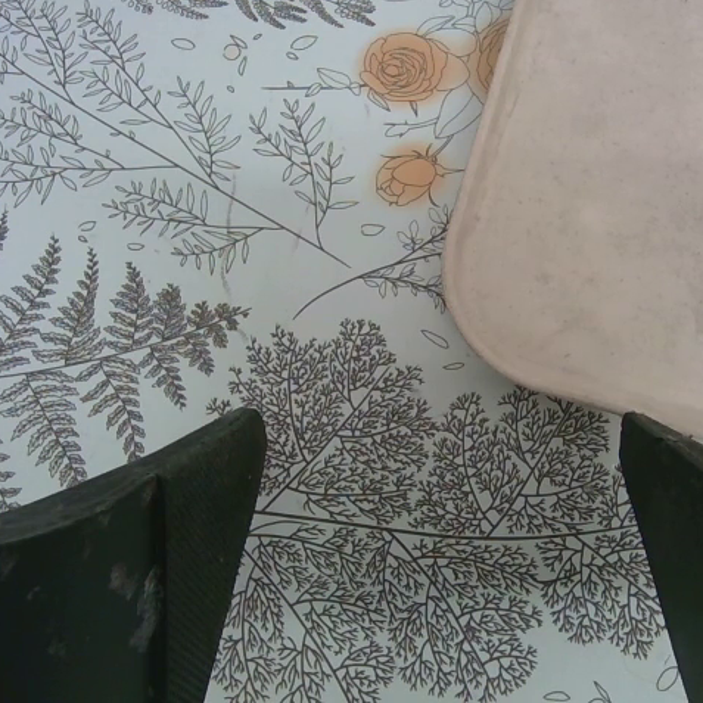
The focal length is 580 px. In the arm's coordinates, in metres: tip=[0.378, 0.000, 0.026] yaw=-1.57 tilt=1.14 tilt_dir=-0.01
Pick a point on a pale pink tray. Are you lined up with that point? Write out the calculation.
Pale pink tray: pixel (681, 235)
Spot straight below the gripper: (439, 429)
Gap right in the image ≈ 0.072 m
Gap up in the image ≈ 0.058 m
Image right, in the arm's axes = (cos(yaw), sin(yaw)) = (cos(-1.57), sin(-1.57)) = (0.001, -1.000)
Image up, in the arm's axes = (-sin(yaw), cos(yaw)) = (1.000, 0.001)
Move = gap right × image right + gap up × image up = 0.072 × (0.001, -1.000) + 0.058 × (1.000, 0.001) = (0.058, -0.072) m
Target = tip + move = (0.378, 0.000) + (0.058, -0.072) = (0.436, -0.072) m
Distance to move = √(0.058² + (-0.072)²) = 0.092 m
Lined up (within 0.02 m)? 0.092 ≥ 0.02, so no
